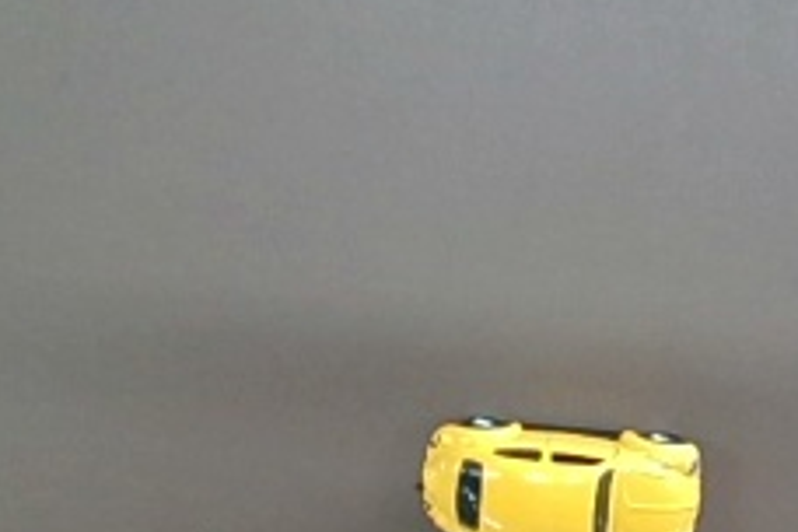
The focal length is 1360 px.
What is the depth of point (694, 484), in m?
0.515
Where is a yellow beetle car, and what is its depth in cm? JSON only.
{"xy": [512, 484], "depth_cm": 49.9}
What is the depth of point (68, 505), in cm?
54.7
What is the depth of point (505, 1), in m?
0.506
